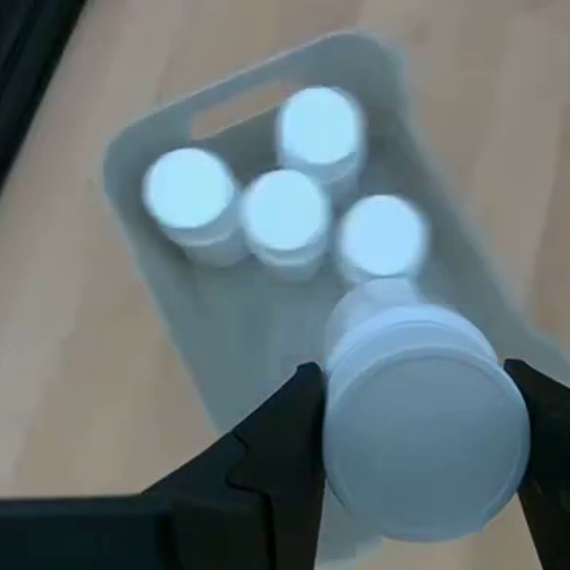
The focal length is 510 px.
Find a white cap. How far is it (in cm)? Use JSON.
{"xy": [382, 246], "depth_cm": 22.2}
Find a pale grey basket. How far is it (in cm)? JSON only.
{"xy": [246, 319], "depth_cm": 28.5}
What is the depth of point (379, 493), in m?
0.088
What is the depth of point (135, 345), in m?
0.281
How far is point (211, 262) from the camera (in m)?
0.275
